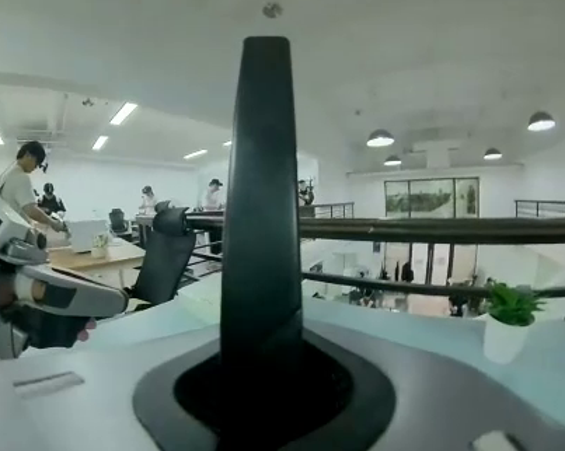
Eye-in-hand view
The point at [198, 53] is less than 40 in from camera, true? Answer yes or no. no
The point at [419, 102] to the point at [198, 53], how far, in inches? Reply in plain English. The point at [198, 53] lies at a distance from the point at [419, 102] of about 167.6 in.
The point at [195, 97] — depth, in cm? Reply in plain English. The estimated depth of the point at [195, 97] from the camera is 202.7 cm.
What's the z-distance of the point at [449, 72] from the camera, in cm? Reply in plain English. The distance from the camera to the point at [449, 72] is 264.5 cm.
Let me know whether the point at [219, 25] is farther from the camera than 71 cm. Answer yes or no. yes
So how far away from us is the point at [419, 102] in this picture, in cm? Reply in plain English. The range from the camera to the point at [419, 102] is 359.3 cm.
